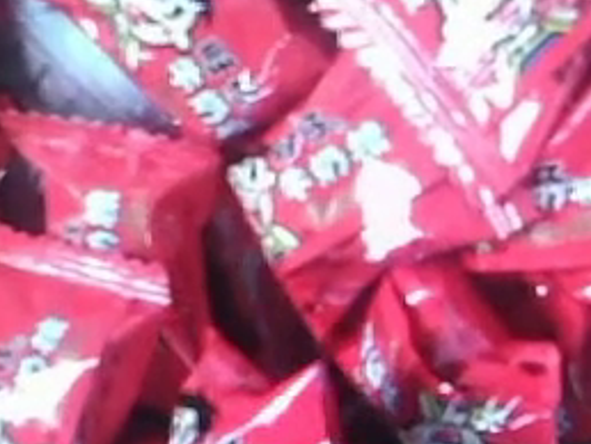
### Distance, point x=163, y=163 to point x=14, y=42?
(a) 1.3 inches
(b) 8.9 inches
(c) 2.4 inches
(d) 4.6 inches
a

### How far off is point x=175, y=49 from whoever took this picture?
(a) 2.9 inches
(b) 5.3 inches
b

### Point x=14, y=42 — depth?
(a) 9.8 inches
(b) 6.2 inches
b

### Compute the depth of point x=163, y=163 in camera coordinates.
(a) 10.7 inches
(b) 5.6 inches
b

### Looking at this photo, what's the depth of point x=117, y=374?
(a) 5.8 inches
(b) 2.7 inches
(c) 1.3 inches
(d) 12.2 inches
a

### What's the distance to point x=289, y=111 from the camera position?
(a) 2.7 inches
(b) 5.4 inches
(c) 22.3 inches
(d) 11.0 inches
b

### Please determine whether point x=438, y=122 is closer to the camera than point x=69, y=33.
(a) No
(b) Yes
b

